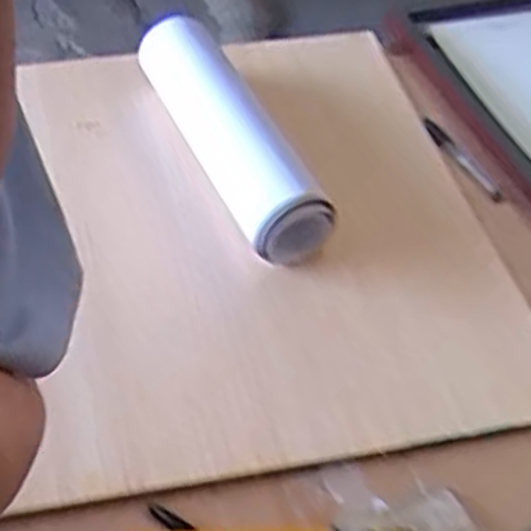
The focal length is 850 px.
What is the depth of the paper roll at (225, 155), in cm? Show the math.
Opposite edges: (152, 26), (312, 255)
Physical span ≈ 29.7 cm
Apparent span = √((312 - 152)² + (255 - 26)²) = 279 px
Depth = focal length · physical span / apparent span = 850 · 29.7 / 279 = 90.5 cm
